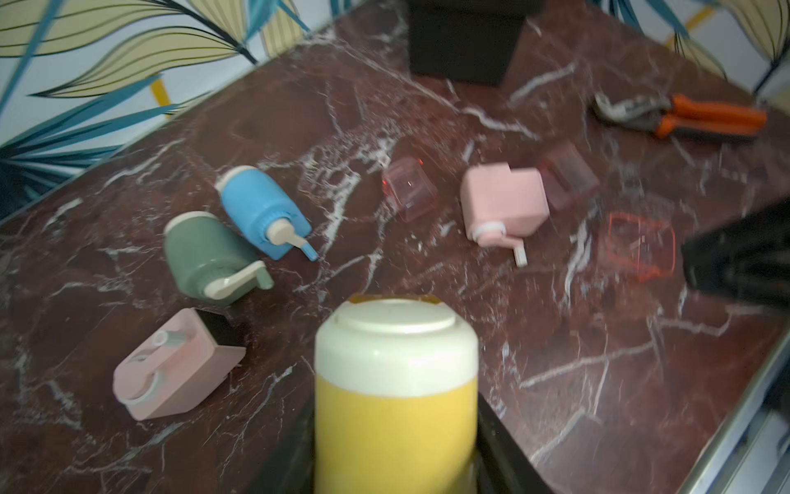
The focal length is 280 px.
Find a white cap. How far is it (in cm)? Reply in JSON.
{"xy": [393, 347], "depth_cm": 6.9}
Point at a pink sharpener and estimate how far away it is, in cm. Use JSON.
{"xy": [177, 367], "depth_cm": 23.5}
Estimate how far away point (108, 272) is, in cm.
34.0
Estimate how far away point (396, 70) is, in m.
0.436
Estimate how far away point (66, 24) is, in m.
0.325
